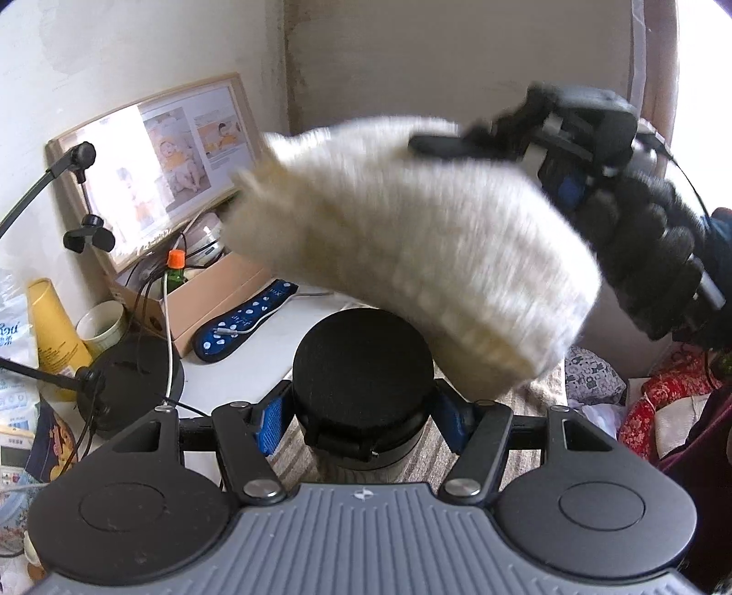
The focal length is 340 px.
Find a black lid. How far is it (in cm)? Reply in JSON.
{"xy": [362, 368], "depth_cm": 11.7}
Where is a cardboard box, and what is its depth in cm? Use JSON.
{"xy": [232, 279], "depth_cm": 47.5}
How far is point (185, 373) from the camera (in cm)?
40.0
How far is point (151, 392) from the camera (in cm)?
33.9
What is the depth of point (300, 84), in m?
0.659
